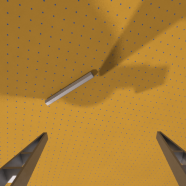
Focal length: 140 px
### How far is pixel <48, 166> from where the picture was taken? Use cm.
24.5 cm

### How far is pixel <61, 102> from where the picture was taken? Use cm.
18.1 cm

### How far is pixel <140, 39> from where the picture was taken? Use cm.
14.7 cm

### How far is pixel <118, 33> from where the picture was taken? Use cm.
14.3 cm

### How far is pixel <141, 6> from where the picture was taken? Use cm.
13.1 cm

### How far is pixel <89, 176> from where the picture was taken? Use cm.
27.4 cm

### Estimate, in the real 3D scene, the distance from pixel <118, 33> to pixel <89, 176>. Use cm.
25.8 cm

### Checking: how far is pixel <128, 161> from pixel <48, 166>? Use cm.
14.1 cm

